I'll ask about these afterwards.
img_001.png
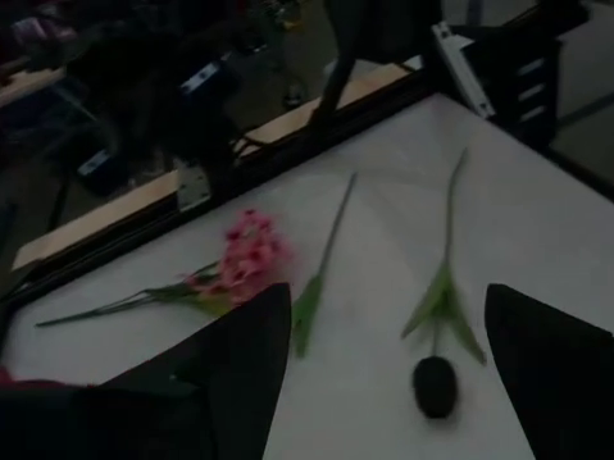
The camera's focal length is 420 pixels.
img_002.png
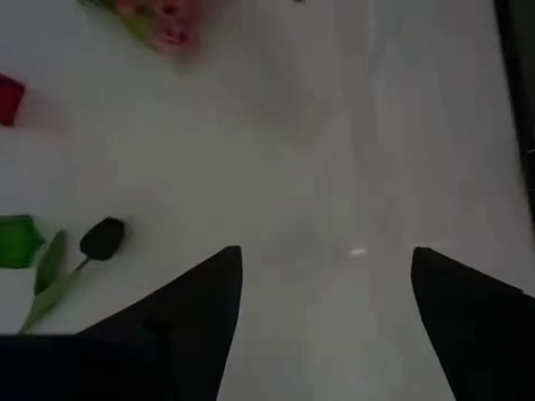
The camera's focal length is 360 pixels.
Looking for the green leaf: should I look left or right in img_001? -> right
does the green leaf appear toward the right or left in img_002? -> left
